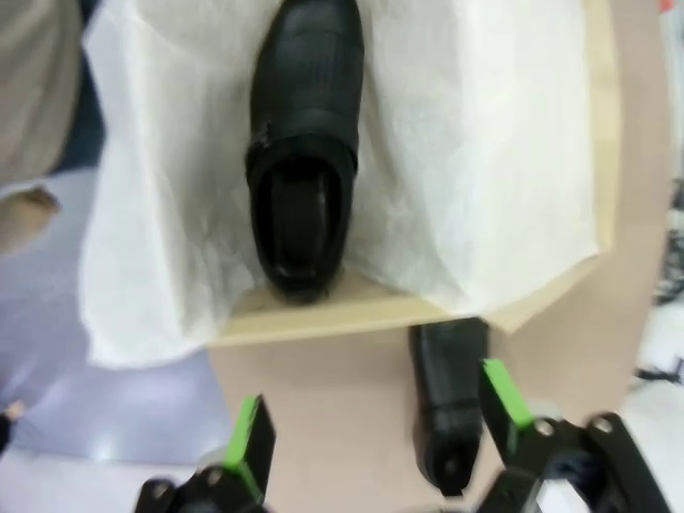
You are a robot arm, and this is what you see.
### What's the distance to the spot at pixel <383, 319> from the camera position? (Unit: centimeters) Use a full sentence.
The range from the camera to the spot at pixel <383, 319> is 26.8cm.

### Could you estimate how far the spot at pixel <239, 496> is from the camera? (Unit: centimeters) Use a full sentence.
The z-distance from the camera to the spot at pixel <239, 496> is 8.3cm.

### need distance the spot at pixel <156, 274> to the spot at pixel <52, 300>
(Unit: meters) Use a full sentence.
The 3D distance between the spot at pixel <156, 274> and the spot at pixel <52, 300> comes to 1.490m.

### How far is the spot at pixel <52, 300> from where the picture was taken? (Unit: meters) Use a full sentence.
The spot at pixel <52, 300> has a depth from the camera of 1.248m.

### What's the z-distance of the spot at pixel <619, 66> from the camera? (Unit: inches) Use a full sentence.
Looking through the camera, the spot at pixel <619, 66> is about 12.4in away.

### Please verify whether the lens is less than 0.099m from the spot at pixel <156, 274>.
No

